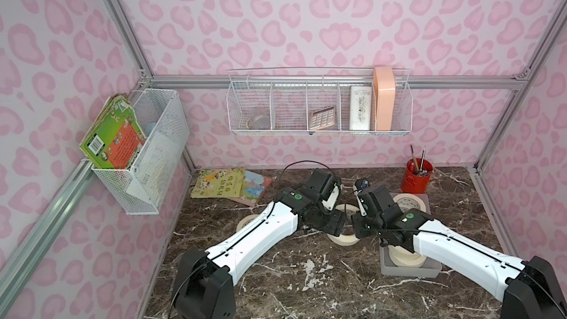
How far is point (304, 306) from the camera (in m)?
0.876
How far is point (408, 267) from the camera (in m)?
0.938
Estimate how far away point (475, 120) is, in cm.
111.3
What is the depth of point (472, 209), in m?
1.095
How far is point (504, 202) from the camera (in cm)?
114.1
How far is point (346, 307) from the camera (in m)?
0.874
